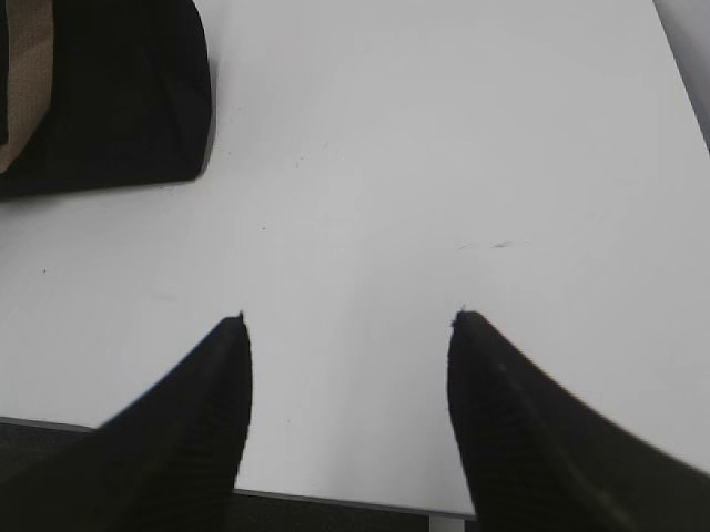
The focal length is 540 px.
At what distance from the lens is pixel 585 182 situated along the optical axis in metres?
0.403

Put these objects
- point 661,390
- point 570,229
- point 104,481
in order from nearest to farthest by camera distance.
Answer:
point 104,481
point 661,390
point 570,229

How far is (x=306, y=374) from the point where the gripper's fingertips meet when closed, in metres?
0.215

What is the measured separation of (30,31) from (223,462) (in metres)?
0.308

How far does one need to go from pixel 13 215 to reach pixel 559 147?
0.410 meters

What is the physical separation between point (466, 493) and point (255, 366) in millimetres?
139

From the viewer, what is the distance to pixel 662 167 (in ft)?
1.342

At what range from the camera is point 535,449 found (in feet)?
0.241

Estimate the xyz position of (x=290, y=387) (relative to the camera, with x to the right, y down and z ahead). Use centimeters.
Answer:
(-4.0, 8.4, 32.4)

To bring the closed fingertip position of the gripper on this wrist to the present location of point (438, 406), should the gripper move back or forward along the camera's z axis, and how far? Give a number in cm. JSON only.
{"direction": "forward", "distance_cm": 19.5}

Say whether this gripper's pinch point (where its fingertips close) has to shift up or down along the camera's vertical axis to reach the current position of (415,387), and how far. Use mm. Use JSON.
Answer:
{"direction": "down", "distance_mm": 58}

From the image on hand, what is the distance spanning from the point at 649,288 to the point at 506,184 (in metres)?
0.118

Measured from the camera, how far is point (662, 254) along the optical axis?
0.368 m

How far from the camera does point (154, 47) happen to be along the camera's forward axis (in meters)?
0.343

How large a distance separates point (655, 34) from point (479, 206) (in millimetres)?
262

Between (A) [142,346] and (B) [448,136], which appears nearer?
(A) [142,346]

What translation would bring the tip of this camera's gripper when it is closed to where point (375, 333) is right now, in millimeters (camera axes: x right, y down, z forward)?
(12, 29, 220)

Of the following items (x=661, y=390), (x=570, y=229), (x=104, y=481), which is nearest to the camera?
(x=104, y=481)

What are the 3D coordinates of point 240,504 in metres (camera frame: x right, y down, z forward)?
(-0.064, 0.140, 0.297)

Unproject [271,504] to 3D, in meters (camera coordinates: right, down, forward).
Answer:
(-0.047, 0.141, 0.298)

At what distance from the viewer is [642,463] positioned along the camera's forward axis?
0.068 metres

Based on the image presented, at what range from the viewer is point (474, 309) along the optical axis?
13.72 inches

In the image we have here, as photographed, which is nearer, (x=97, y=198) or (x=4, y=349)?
(x=4, y=349)

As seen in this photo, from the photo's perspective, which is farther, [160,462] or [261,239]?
[261,239]

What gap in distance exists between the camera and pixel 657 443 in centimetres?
30.2

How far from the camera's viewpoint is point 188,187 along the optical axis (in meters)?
0.409

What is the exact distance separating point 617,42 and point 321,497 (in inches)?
17.69
